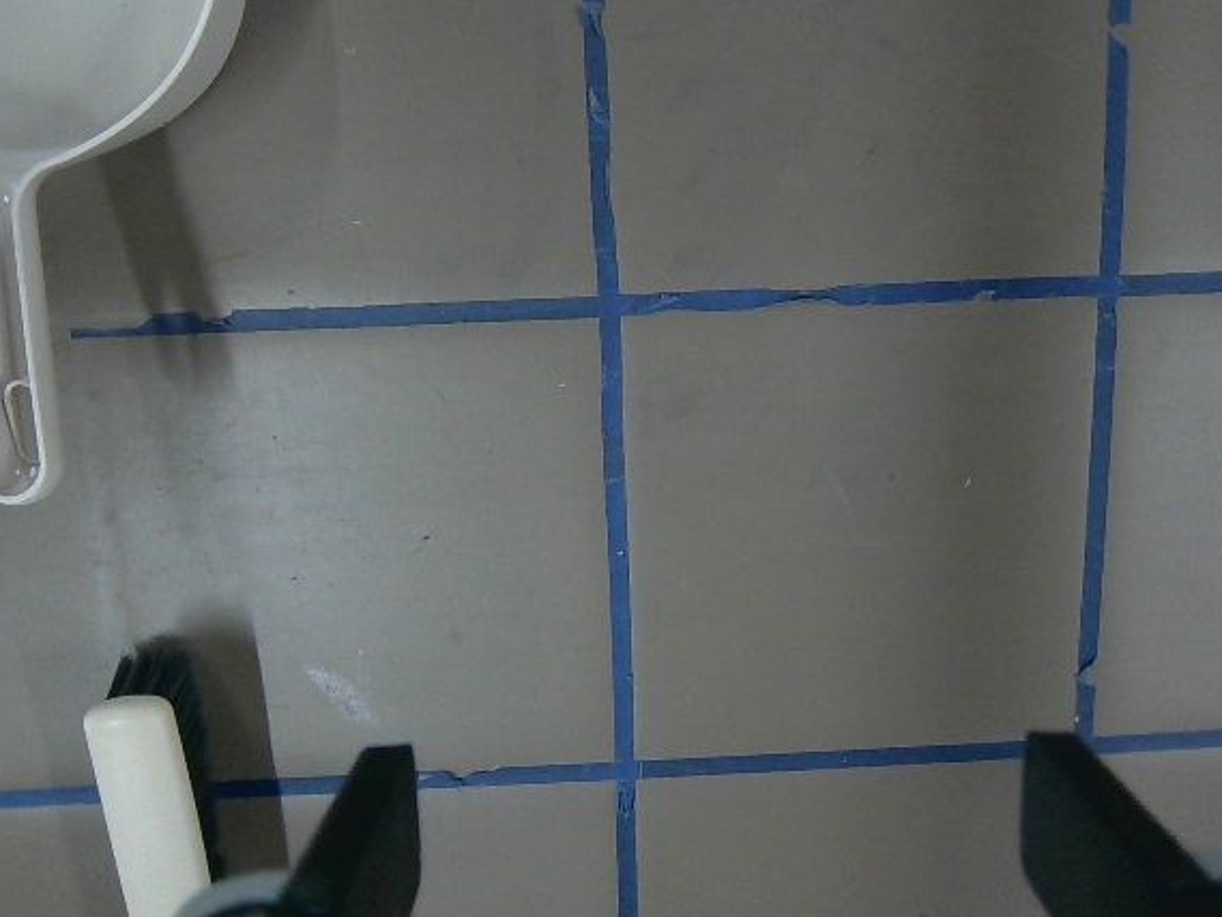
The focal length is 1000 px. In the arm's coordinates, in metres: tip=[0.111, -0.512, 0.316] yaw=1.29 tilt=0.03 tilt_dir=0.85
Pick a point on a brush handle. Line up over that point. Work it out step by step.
Brush handle: pixel (129, 733)
Going straight down, the gripper lands at: (645, 438)
Error right in the picture ≈ -0.232 m
Error up in the picture ≈ -0.118 m
Picture right, in the arm's axes = (cos(yaw), sin(yaw)) = (cos(1.29), sin(1.29)) = (0.277, 0.961)
Picture up, in the arm's axes = (-sin(yaw), cos(yaw)) = (-0.961, 0.277)
Move = error right × picture right + error up × picture up = -0.232 × (0.277, 0.961) + (-0.118) × (-0.961, 0.277) = (0.049, -0.256) m
Goal = tip + move = (0.111, -0.512) + (0.049, -0.256) = (0.160, -0.768) m
Distance to move = √(0.049² + (-0.256)²) = 0.261 m
Already lined up (within 0.02 m)? 0.261 ≥ 0.02, so no
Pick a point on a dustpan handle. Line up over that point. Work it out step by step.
Dustpan handle: pixel (1, 295)
Going straight down, the gripper lands at: (645, 438)
Error right in the picture ≈ -0.252 m
Error up in the picture ≈ 0.076 m
Picture right, in the arm's axes = (cos(yaw), sin(yaw)) = (cos(1.29), sin(1.29)) = (0.277, 0.961)
Picture up, in the arm's axes = (-sin(yaw), cos(yaw)) = (-0.961, 0.277)
Move = error right × picture right + error up × picture up = -0.252 × (0.277, 0.961) + 0.076 × (-0.961, 0.277) = (-0.143, -0.221) m
Goal = tip + move = (0.111, -0.512) + (-0.143, -0.221) = (-0.032, -0.733) m
Distance to move = √((-0.143)² + (-0.221)²) = 0.263 m
Already lined up (within 0.02 m)? 0.263 ≥ 0.02, so no
